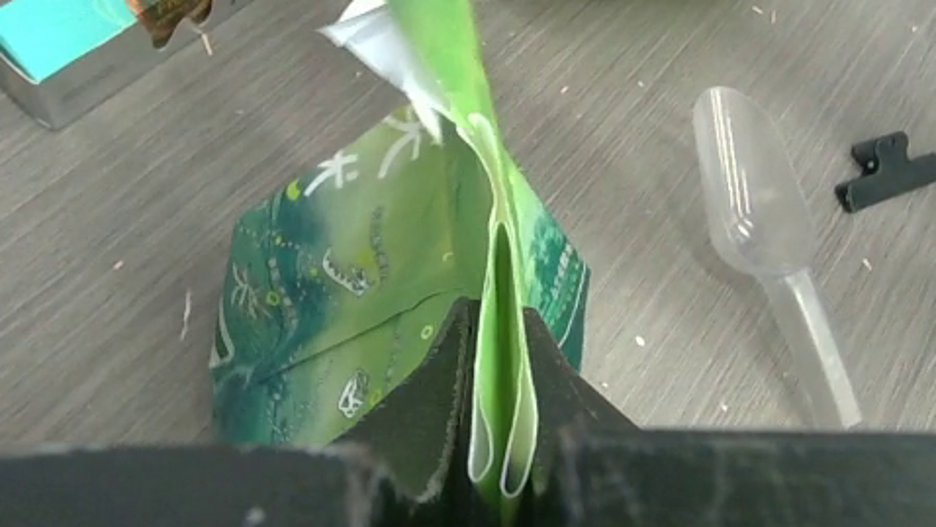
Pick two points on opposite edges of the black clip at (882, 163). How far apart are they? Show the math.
Actual size ≈ 4.3 cm
Endpoints: (874, 140), (895, 197)
Size in the image = √((895 - 874)² + (197 - 140)²) = 61 px
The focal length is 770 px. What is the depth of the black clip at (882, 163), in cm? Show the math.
Distance = focal length · actual size / size in the image = 770 · 4.3 / 61 = 54.3 cm
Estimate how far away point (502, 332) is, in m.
0.122
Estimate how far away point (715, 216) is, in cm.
48.7
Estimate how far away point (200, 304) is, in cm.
36.9
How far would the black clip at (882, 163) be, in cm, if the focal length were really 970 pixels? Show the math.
Distance = focal length · actual size / size in the image = 970 · 4.3 / 61 = 68.4 cm
